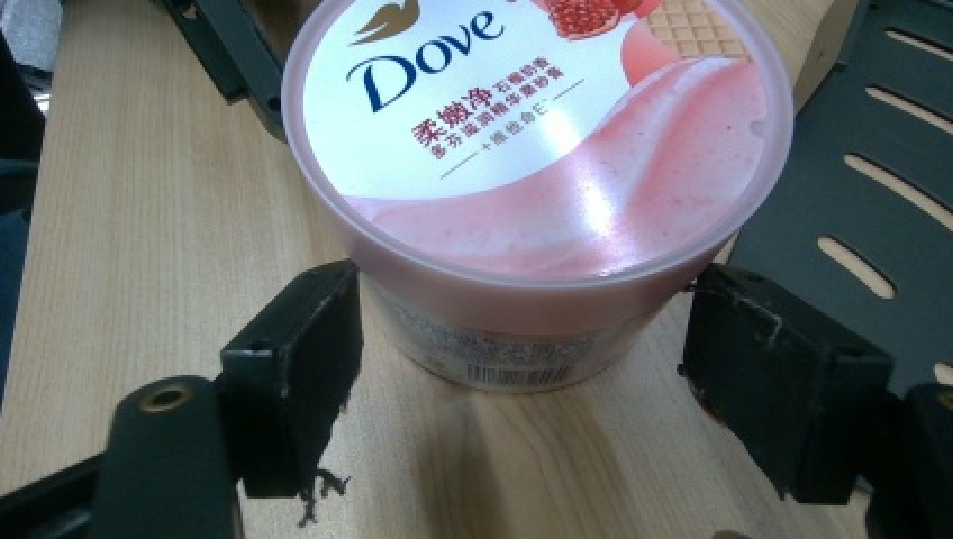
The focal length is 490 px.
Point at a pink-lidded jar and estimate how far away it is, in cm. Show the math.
Position in the image: (540, 140)
Edges: (318, 196), (765, 196)
Size in the image = 765 - 318 = 447 px
Real size ≈ 6.5 cm
Distance from the camera = focal length * real size / size in the image = 490 * 6.5 / 447 = 7.1 cm
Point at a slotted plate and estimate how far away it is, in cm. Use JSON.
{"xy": [846, 239], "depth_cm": 15.6}
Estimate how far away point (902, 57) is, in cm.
19.8
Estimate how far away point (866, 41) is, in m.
0.203
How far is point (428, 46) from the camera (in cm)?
8.4
